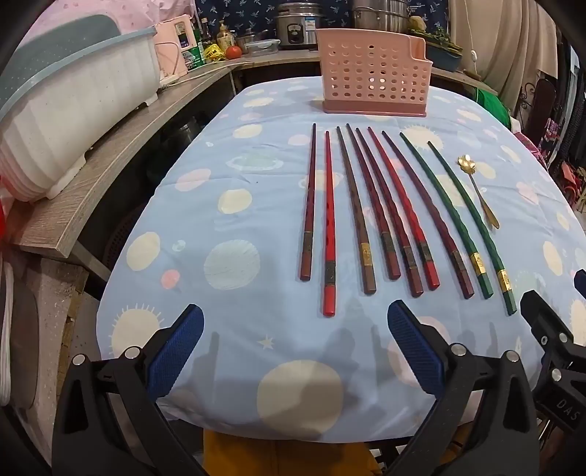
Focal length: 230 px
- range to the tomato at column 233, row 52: 0.735 m
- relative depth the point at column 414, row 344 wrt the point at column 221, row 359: -0.051 m
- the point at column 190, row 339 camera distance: 0.096 m
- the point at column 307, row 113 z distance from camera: 0.330 m
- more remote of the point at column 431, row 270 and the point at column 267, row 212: the point at column 267, row 212
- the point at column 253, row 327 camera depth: 0.143 m
